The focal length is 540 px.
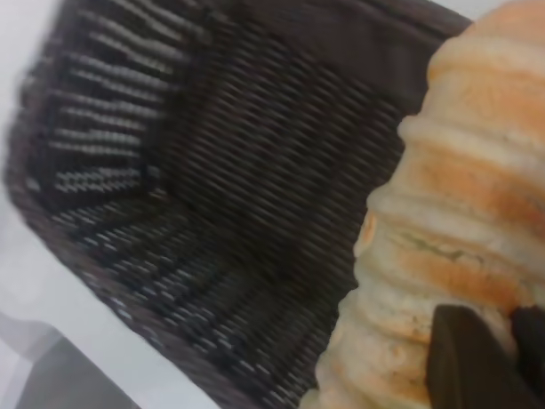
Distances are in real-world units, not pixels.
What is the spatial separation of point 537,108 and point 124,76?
11.61 inches

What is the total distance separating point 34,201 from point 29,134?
42 millimetres

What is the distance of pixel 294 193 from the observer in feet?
1.156

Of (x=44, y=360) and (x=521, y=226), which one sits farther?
(x=44, y=360)

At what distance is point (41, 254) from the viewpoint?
0.453 meters

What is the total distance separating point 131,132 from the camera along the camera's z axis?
0.387 m

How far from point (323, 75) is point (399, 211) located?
22.8 centimetres

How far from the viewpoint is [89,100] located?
0.353 m

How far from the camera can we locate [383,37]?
25.6 centimetres

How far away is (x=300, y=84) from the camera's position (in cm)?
35.5

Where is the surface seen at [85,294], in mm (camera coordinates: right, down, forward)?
(-148, 72, 430)

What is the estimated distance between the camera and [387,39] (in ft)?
0.839

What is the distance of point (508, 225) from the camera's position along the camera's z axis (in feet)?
0.406

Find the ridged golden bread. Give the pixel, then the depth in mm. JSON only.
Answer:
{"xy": [468, 188], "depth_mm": 127}

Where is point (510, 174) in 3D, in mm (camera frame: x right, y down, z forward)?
(53, -7, 123)

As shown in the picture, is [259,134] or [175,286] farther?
[259,134]

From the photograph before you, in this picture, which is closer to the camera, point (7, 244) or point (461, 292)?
point (461, 292)

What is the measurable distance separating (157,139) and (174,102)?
30 mm
